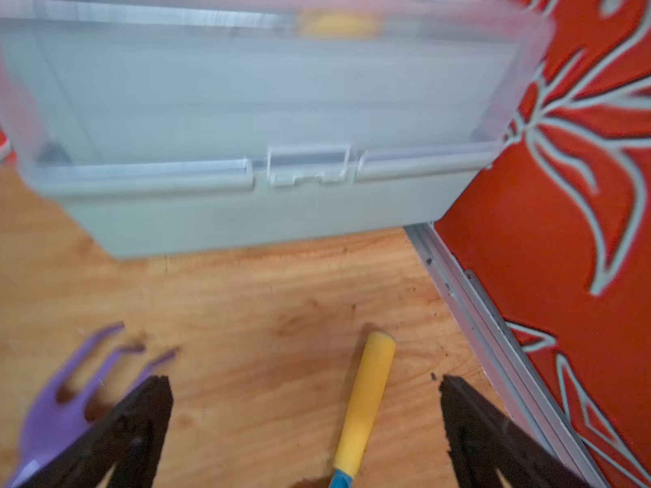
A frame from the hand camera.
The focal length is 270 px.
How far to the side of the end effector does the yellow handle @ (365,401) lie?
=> For the yellow handle @ (365,401): 1.7 in to the right.
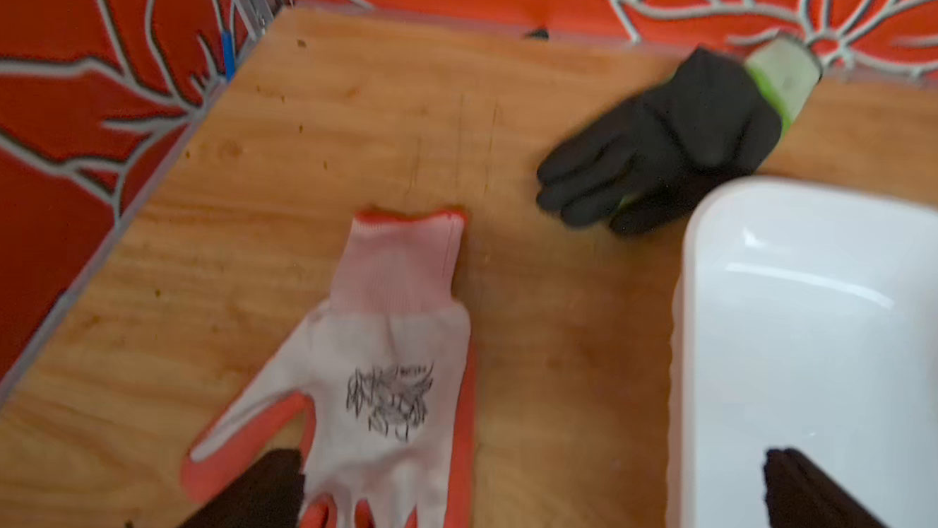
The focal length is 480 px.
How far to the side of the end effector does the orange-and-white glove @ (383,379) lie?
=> For the orange-and-white glove @ (383,379): 2.7 in to the left.
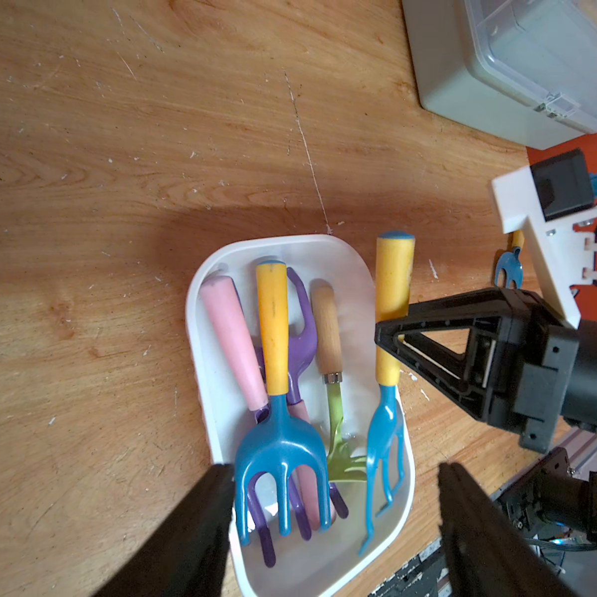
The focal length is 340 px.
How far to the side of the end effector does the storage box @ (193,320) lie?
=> For the storage box @ (193,320): 3.5 in to the left.
